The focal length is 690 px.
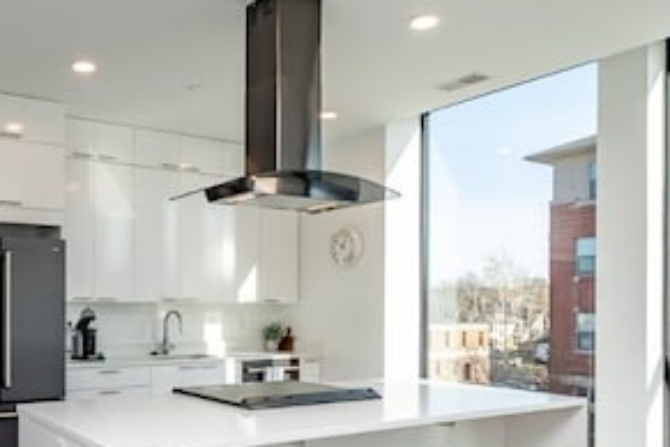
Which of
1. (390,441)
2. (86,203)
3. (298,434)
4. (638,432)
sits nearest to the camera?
(298,434)

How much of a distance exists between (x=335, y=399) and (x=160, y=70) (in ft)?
7.63

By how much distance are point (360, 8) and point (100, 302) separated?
306 cm

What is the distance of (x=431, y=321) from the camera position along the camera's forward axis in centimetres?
572

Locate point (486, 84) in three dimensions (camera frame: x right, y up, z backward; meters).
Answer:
(0.89, 0.85, -4.81)

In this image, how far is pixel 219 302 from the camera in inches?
234

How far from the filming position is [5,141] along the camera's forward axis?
430cm

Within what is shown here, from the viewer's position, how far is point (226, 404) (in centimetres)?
263

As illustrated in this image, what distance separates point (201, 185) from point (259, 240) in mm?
734

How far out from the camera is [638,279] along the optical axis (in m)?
4.23

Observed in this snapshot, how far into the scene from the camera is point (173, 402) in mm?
2679

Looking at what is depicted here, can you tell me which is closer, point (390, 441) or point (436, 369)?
point (390, 441)

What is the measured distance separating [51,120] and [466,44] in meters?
2.63

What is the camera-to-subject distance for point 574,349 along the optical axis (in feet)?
15.2

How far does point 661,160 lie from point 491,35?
3.96 feet

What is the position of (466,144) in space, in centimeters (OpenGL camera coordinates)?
(90, 55, -554)

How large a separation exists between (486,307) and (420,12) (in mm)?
2385

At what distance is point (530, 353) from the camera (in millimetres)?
4904

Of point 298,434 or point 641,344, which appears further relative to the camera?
point 641,344

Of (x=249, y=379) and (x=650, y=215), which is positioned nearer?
(x=650, y=215)

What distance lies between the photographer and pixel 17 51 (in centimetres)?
366

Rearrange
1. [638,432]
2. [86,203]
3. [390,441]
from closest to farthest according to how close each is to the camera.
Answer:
[390,441]
[638,432]
[86,203]

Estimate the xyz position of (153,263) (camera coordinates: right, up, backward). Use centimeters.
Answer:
(-144, -31, -530)
